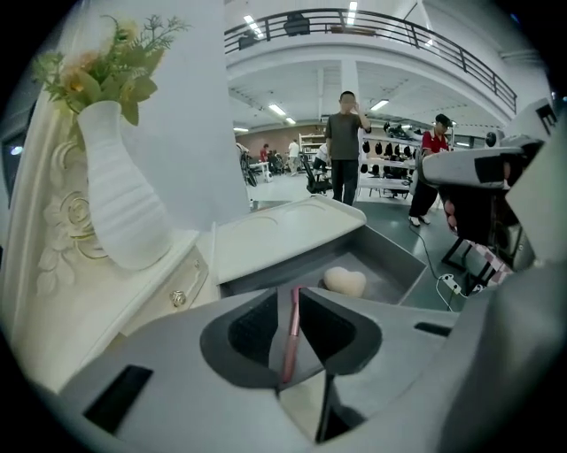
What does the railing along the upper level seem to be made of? Dark metal
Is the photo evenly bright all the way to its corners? No, the corners are dark
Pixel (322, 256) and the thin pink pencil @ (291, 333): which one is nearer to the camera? The thin pink pencil @ (291, 333).
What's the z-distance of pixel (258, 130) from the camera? ~424.9 cm.
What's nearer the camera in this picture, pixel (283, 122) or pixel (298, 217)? Pixel (298, 217).
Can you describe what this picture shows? A wide-angle view from a gripper holding a thin pink object near an open grey drawer with a pale heart-shaped item in it, beside a white vase of flowers, with people standing in a large workspace behind.
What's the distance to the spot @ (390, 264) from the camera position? ~16.7 cm.
